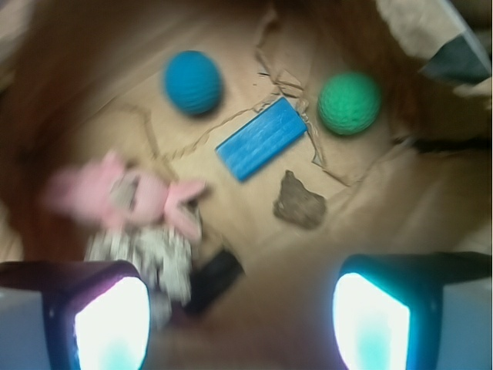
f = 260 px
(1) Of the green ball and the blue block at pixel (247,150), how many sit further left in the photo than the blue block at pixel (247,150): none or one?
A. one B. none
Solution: B
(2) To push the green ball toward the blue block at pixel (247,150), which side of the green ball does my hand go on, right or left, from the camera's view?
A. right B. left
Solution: A
